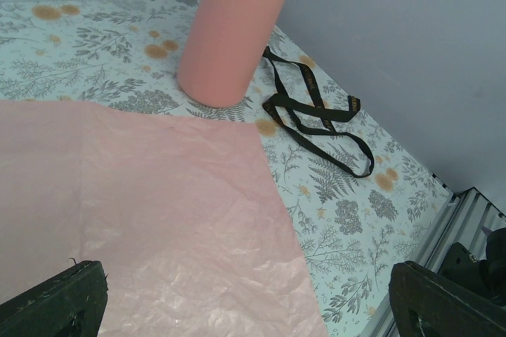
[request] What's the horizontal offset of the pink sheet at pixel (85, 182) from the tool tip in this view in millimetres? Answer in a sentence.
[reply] The lateral move that lines the hand up with the pink sheet is 191 mm to the left.
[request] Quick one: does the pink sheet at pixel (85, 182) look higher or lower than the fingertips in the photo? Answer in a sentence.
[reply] In the photo, the pink sheet at pixel (85, 182) appears higher than the fingertips.
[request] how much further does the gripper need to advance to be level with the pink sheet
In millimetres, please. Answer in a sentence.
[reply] Moving straight along its axis, the tool tip reaches the level of the pink sheet after 242 mm.
